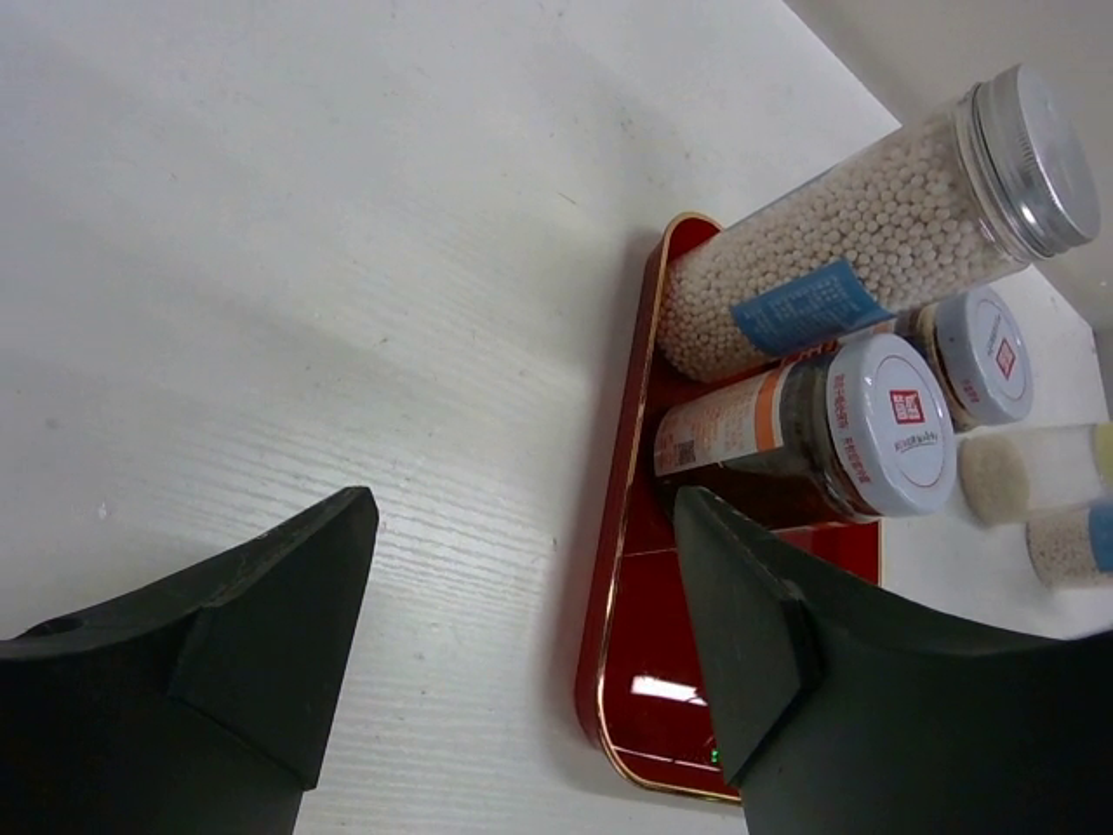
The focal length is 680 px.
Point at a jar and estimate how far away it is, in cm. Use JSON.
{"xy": [976, 192], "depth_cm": 19.5}
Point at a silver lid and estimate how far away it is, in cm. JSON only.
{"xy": [1046, 190], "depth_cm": 18.7}
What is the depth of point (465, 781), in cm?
20.6
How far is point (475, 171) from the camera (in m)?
0.266
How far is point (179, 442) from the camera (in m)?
0.182
